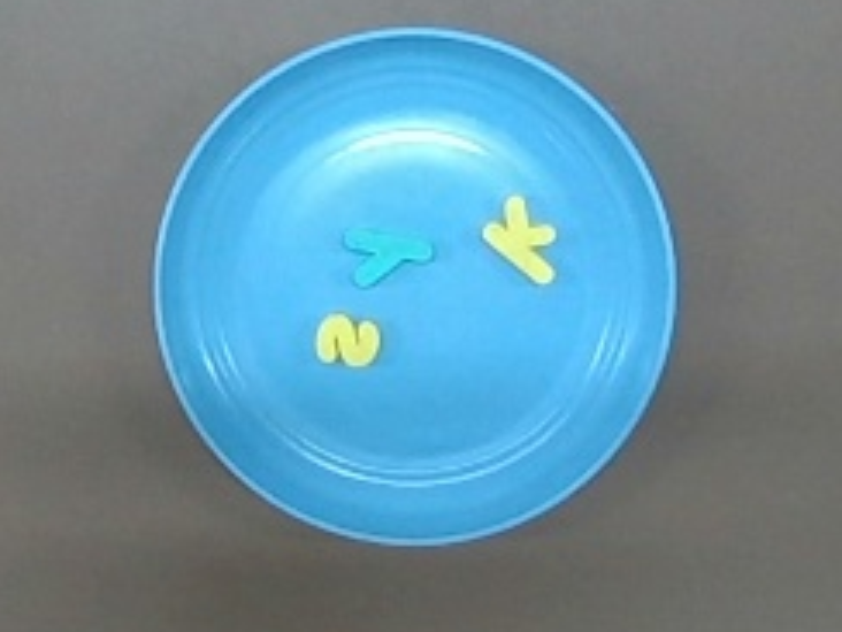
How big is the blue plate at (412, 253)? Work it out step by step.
Physical size ≈ 19.6 cm
Opposite edges: (157, 288), (674, 288)
Size in pixels = 674 - 157 = 517 px
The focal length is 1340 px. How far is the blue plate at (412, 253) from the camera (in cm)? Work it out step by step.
Depth = focal length · physical size / size in pixels = 1340 · 19.6 / 517 = 50.8 cm
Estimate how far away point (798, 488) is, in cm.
53.7
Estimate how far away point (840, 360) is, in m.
0.531
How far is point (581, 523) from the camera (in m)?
0.540
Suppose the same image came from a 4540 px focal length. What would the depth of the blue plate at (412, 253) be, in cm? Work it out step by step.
Depth = focal length · physical size / size in pixels = 4540 · 19.6 / 517 = 172.1 cm
